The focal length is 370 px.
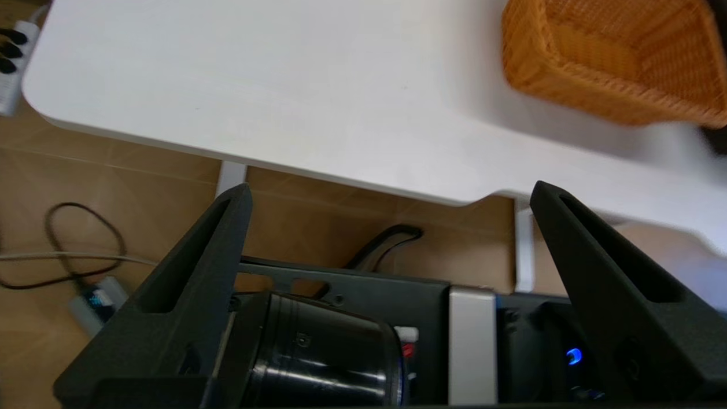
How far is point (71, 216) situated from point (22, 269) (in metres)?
0.135

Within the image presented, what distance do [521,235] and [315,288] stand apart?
1044 mm

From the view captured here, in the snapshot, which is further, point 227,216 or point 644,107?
point 644,107

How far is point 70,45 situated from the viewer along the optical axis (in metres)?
0.303

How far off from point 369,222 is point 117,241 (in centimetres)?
61.7

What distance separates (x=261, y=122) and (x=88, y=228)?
0.729 metres

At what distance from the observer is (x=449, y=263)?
112.7 centimetres

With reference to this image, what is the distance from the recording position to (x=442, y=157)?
0.398 m

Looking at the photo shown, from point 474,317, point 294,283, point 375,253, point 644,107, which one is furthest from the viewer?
point 375,253

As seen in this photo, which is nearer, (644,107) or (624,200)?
(644,107)

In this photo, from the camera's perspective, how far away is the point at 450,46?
1.449 ft

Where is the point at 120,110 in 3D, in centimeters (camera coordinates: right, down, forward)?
(-19.6, -7.6, 30.3)

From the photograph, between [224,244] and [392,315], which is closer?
[224,244]

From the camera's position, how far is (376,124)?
37.9 centimetres

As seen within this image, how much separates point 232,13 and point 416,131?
0.691 feet

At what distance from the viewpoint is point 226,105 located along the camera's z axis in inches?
13.09

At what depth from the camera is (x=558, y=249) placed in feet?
0.343

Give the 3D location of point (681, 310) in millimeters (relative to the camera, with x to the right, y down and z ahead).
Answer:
(62, 21, 71)

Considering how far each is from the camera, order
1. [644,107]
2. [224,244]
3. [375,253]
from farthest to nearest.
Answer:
[375,253], [644,107], [224,244]

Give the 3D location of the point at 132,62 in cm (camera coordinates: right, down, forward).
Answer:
(-19.3, -11.9, 31.5)

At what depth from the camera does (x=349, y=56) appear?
0.389m

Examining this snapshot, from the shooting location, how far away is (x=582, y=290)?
0.092 m

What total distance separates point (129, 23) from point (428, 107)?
0.288 metres
